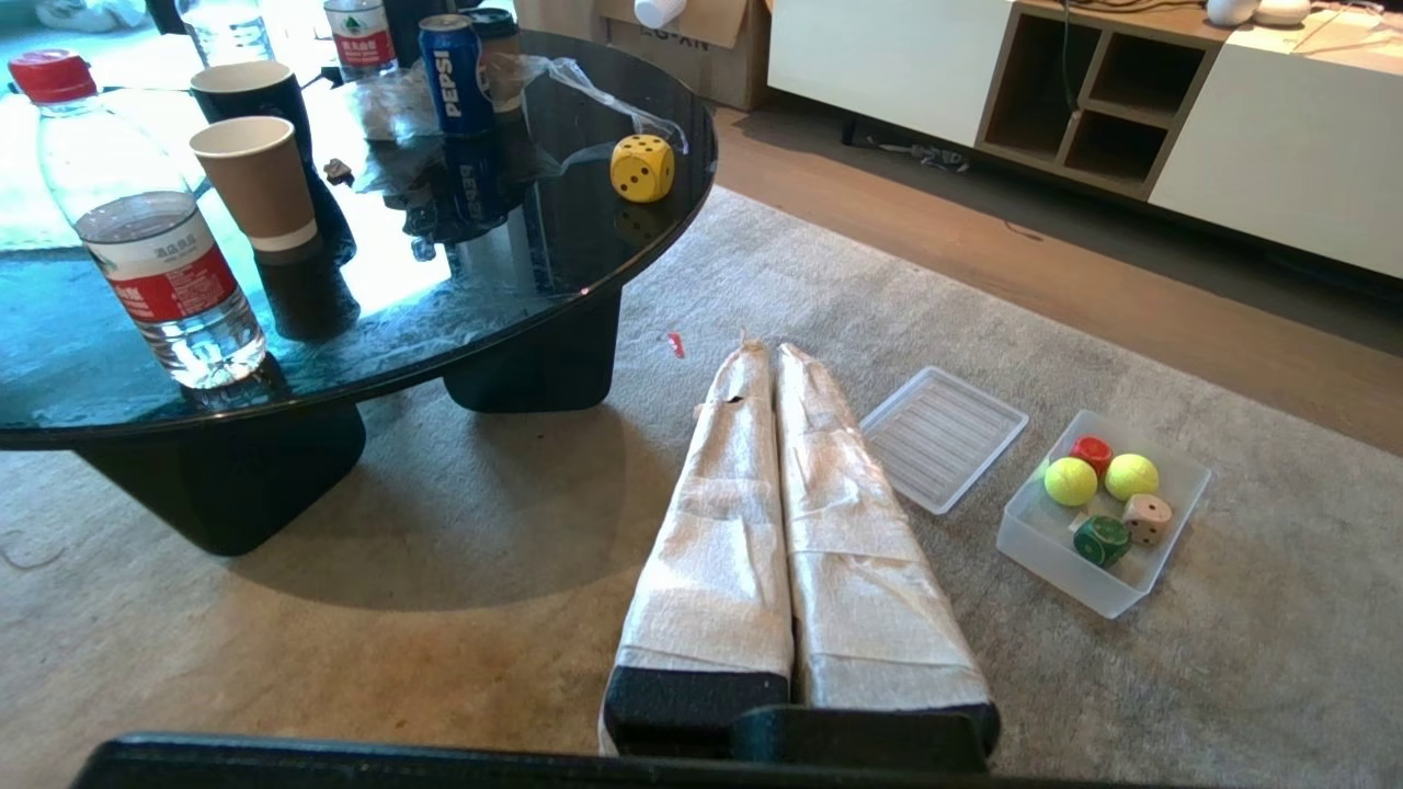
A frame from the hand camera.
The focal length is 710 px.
Any idea how wide the yellow die at pixel (640, 162) is? -> 6.3 centimeters
How far away does the red die at pixel (1093, 450) sit from the point where this was shot? -> That's 100.5 centimeters.
Could you estimate how far the lid at pixel (50, 75) is from the camera? -> Depth: 36.8 centimeters.
Estimate depth: the yellow die at pixel (640, 162). -> Approximately 68.1 centimeters.
